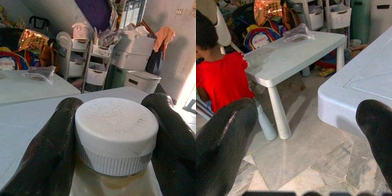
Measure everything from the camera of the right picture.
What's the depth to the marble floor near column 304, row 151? 101.3 centimetres.
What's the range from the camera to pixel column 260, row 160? 102.8 centimetres.
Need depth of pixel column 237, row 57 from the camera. 85.7 centimetres.
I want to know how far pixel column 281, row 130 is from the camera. 106.2 centimetres.
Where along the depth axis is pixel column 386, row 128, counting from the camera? 7.5 centimetres.
